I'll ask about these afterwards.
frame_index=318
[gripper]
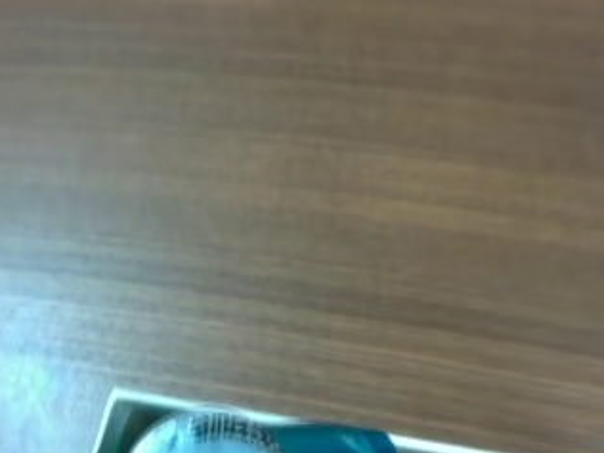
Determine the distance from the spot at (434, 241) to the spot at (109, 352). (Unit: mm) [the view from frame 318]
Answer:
~168 mm
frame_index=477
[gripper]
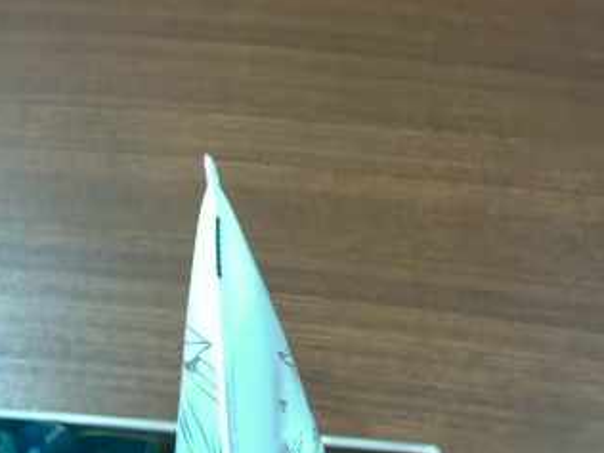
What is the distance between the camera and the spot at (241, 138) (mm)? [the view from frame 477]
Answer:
It's 318 mm away.
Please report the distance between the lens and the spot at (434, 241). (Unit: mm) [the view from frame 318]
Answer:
Looks like 310 mm.
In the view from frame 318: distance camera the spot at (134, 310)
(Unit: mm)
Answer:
Approximately 304 mm.
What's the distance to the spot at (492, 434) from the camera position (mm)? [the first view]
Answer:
Approximately 266 mm.
